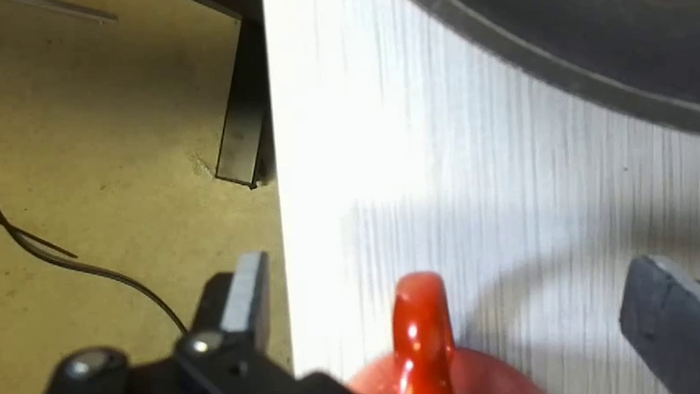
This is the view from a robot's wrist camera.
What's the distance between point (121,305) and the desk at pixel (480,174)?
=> 126.1 centimeters
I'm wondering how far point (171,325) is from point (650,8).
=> 126.8 centimeters
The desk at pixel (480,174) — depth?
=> 21.3 centimeters
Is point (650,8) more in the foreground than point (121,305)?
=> yes
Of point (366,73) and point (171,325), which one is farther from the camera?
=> point (171,325)
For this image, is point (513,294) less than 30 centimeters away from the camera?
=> yes
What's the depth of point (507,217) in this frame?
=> 21.3 centimeters
